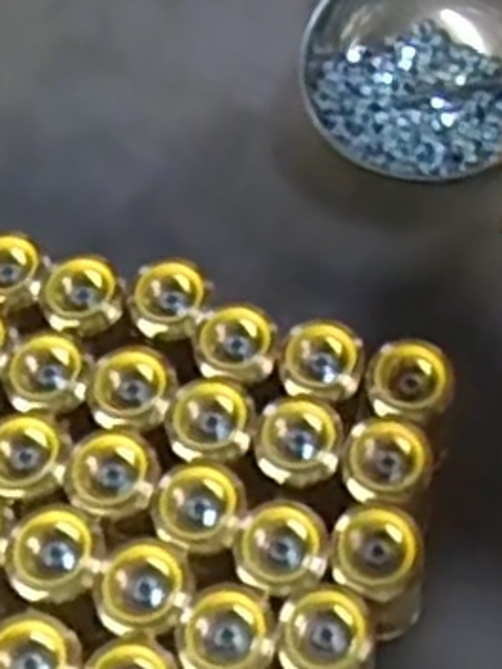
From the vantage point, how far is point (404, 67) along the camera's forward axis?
1.725 feet

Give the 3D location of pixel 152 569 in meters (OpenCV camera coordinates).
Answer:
(-0.032, 0.078, 0.393)

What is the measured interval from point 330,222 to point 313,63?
0.076m

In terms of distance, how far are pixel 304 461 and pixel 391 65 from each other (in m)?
0.209

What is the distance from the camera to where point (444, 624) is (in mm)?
426

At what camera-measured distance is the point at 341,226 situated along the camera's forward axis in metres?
0.518

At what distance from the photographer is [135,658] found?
377 mm

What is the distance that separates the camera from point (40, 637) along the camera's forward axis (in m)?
0.383

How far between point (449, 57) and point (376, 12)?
41mm

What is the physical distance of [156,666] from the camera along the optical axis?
1.238ft

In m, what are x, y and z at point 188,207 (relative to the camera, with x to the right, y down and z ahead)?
(-0.028, -0.058, 0.528)

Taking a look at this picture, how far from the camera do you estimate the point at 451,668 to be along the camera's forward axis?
41.9 cm

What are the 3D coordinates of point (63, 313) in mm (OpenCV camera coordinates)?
(-70, -8, 439)

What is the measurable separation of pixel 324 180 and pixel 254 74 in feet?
0.234

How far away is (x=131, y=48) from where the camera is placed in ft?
1.880

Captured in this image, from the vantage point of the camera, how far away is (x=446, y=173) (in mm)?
490
